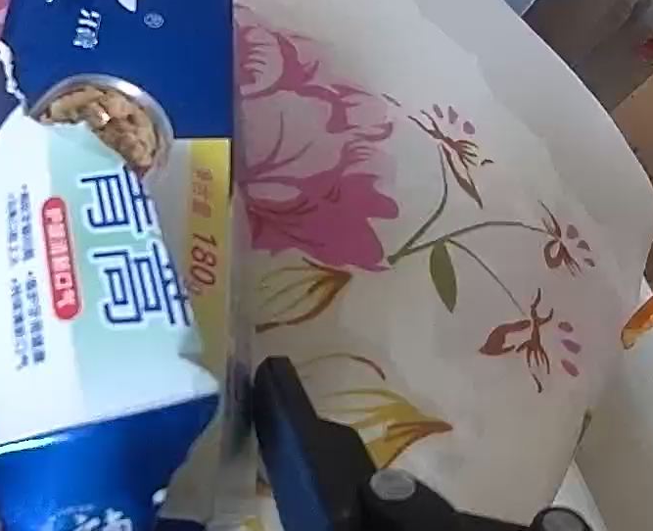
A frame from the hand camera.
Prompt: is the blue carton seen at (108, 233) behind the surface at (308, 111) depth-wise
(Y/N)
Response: N

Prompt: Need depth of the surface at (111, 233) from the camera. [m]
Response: Looks like 0.089 m.

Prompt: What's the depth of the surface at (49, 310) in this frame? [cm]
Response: 8.0 cm.

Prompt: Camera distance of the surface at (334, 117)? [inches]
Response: Approximately 8.6 in.

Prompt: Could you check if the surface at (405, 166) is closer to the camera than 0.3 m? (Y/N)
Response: Y

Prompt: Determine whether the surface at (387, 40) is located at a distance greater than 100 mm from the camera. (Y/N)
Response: Y

